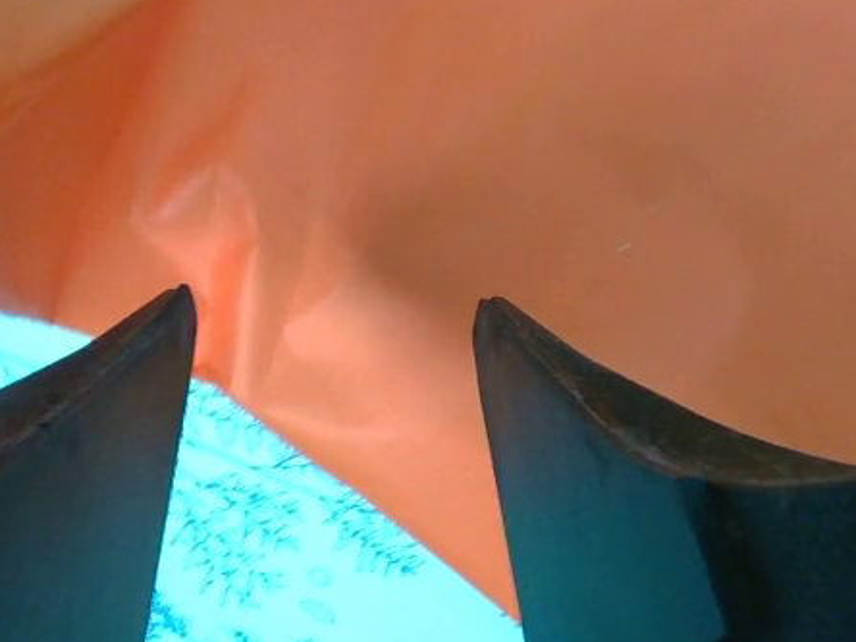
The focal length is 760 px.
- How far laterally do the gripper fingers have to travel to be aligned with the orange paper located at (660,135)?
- Right: 82 mm.
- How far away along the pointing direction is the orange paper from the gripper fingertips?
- About 56 mm.
